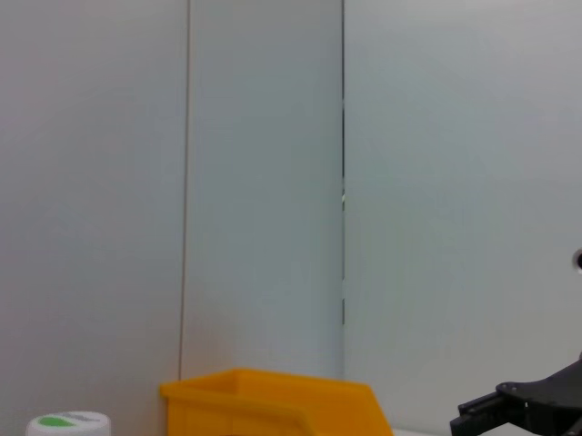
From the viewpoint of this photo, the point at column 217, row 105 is 0.699 metres away.
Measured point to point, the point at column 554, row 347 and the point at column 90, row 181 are 0.664 metres apart.
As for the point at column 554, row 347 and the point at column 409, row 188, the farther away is the point at column 409, row 188.
